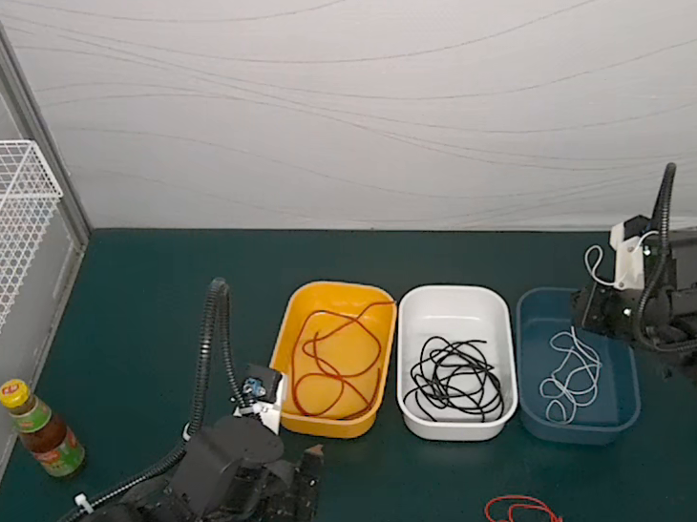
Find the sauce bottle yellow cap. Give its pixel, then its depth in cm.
(46, 436), 85.3 cm
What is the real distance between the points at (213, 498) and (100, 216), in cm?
85.9
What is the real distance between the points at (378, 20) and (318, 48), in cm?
9.8
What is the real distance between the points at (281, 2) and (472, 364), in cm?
57.7
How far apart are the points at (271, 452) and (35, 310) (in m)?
0.776
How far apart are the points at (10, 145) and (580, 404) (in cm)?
80.0
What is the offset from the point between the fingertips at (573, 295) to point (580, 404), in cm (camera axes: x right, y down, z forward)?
3.5, 15.7, 9.0
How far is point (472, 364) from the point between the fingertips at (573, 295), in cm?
21.1
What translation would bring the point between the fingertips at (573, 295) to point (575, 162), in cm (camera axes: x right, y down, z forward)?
6.3, -21.8, 22.9
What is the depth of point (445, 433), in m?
0.980
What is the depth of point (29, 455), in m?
0.880
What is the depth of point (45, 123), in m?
1.083
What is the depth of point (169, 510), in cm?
52.4
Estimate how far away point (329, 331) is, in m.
1.085
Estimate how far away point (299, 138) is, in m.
1.113
